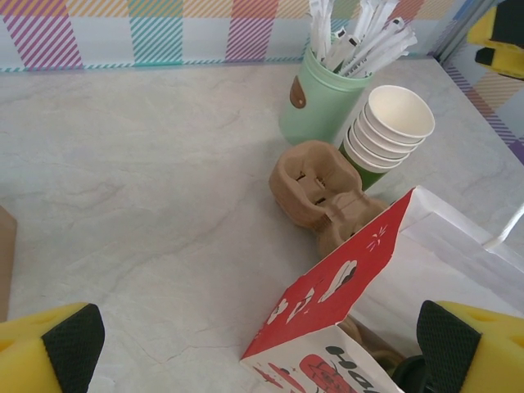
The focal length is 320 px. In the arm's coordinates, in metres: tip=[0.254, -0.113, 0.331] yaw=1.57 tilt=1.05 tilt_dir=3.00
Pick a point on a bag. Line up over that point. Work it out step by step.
Bag: at (421, 253)
Going straight down, the gripper lands at: (194, 384)
Offset right in the image: about 0.152 m
Offset up in the image: about 0.076 m
Image right, in the arm's axes = (cos(yaw), sin(yaw)) = (cos(1.57), sin(1.57)) = (0.001, 1.000)
Image up, in the arm's axes = (-sin(yaw), cos(yaw)) = (-1.000, 0.001)
Move = offset right * image right + offset up * image up = 0.152 * (0.001, 1.000) + 0.076 * (-1.000, 0.001) = (-0.076, 0.152) m
New position = tip + move = (0.254, -0.113) + (-0.076, 0.152) = (0.178, 0.039) m
Distance to move = sqrt((-0.076)^2 + 0.152^2) = 0.170 m
Lined up before moving (within 0.02 m)? 0.170 >= 0.02, so no
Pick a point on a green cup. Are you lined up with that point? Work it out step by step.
Green cup: at (322, 96)
Going straight down, the gripper lands at: (194, 384)
Offset right in the image: about 0.142 m
Offset up in the image: about 0.353 m
Image right, in the arm's axes = (cos(yaw), sin(yaw)) = (cos(1.57), sin(1.57)) = (0.001, 1.000)
Image up, in the arm's axes = (-sin(yaw), cos(yaw)) = (-1.000, 0.001)
Move = offset right * image right + offset up * image up = 0.142 * (0.001, 1.000) + 0.353 * (-1.000, 0.001) = (-0.353, 0.142) m
New position = tip + move = (0.254, -0.113) + (-0.353, 0.142) = (-0.099, 0.029) m
Distance to move = sqrt((-0.353)^2 + 0.142^2) = 0.380 m
Lined up (within 0.02 m)? 0.380 >= 0.02, so no
